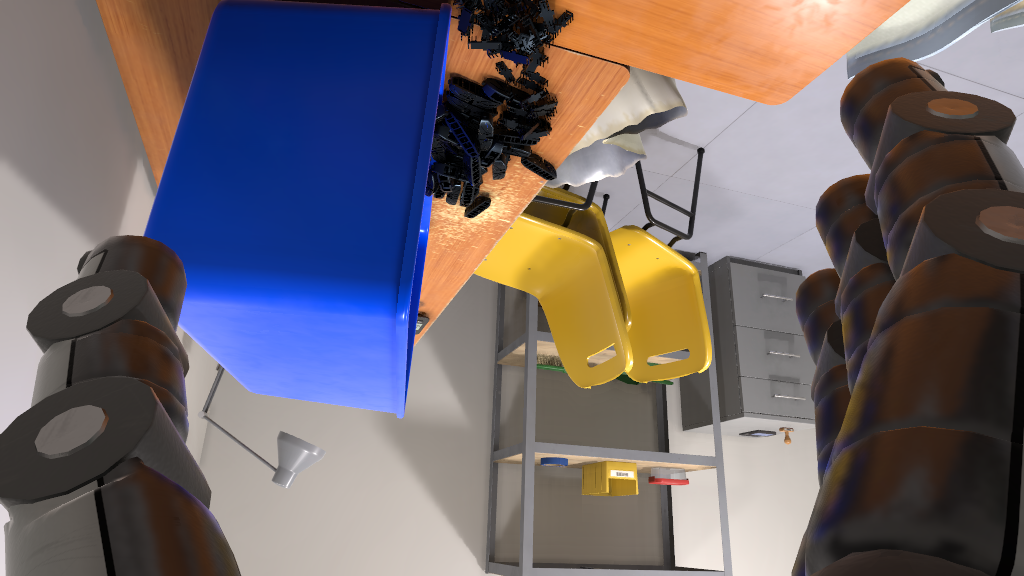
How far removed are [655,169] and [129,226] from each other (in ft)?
5.965

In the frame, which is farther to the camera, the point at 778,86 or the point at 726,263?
the point at 726,263

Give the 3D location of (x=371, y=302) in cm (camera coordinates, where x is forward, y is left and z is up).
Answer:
(58.1, 12.6, -1.3)

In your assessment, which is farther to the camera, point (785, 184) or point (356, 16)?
point (785, 184)

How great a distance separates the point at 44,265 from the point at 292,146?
0.377m

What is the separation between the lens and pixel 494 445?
114.27 inches

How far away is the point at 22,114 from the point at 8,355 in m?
0.257

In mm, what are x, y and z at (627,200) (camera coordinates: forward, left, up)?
(2649, -473, 359)

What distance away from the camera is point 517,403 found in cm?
301.7

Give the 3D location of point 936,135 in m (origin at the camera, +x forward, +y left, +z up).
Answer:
(0.090, -0.059, 0.021)

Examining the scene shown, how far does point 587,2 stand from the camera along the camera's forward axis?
0.705m

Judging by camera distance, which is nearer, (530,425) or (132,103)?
(132,103)

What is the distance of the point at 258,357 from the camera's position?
78.9 cm

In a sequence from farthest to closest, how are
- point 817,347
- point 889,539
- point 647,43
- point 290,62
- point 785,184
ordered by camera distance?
1. point 785,184
2. point 647,43
3. point 290,62
4. point 817,347
5. point 889,539

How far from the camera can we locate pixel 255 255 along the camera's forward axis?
1.895 feet

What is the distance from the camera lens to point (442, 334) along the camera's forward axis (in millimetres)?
3006

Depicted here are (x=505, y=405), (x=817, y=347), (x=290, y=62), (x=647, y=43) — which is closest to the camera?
(x=817, y=347)

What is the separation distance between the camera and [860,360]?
0.095 metres

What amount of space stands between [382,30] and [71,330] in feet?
2.074

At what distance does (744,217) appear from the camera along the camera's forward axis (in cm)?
275.4

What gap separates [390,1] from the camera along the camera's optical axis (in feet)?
2.340

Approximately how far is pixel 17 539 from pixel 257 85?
64.4cm

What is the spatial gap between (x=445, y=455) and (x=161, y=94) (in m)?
2.194
